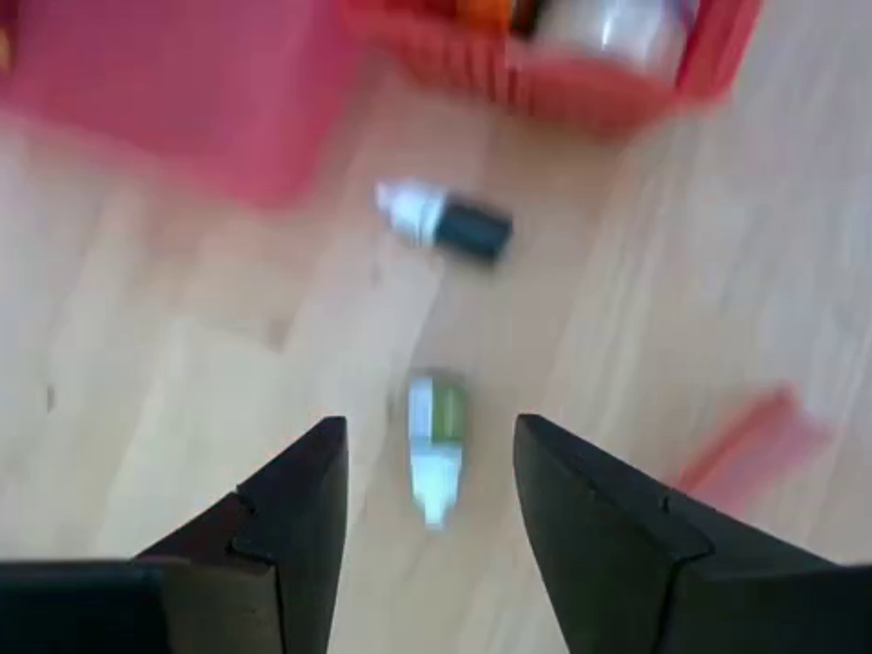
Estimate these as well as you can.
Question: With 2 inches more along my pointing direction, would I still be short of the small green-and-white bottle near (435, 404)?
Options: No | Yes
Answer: Yes

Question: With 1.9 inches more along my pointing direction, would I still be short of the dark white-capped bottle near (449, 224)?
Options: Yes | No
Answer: Yes

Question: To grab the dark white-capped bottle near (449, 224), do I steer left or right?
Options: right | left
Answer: right

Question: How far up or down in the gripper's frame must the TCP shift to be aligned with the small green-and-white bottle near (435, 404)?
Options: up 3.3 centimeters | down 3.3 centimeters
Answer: down 3.3 centimeters

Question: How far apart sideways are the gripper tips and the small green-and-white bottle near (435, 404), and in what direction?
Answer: right 1.1 centimeters

